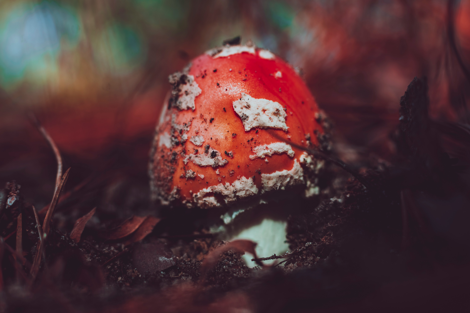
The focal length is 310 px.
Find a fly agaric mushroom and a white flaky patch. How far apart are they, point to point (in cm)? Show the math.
Fly agaric mushroom: at (235, 133), depth ≈ 10.7 cm
White flaky patch: at (226, 192), depth ≈ 10.6 cm
Gap in the image plane ≈ 2.0 cm
Depth gap = 10.7 - 10.6 = 0.1 cm
Distance = √(gap in the image plane² + depth gap²) = √(2.0² + 0.1²) = 2.0 cm
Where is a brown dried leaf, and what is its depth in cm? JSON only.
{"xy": [225, 248], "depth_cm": 9.1}
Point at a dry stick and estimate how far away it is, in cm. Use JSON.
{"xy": [47, 226], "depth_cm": 9.6}
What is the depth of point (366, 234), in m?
0.097
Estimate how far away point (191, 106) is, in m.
0.114
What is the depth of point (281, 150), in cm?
10.6
